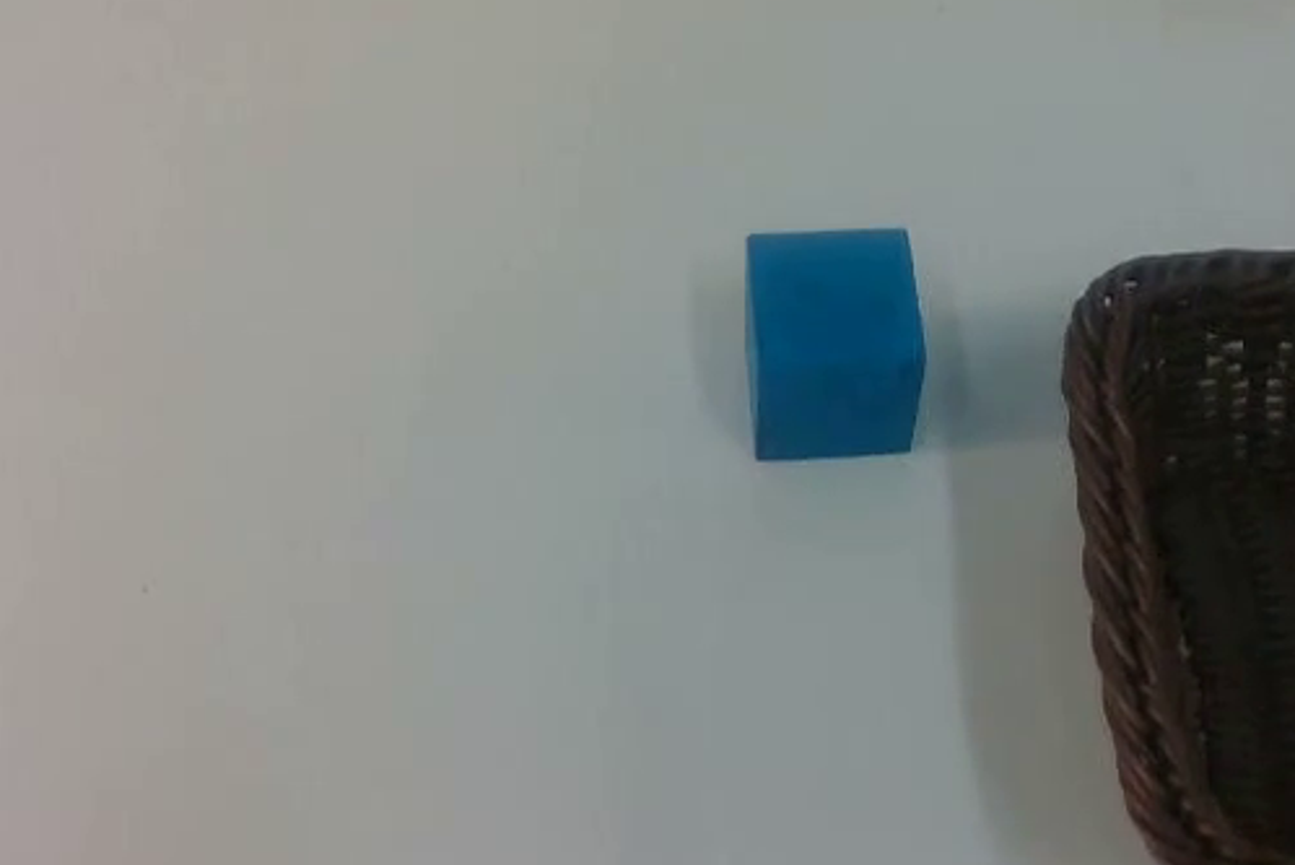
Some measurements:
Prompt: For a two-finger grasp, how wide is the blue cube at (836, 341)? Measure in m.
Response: 0.050 m

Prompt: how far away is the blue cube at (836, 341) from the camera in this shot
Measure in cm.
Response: 45.5 cm

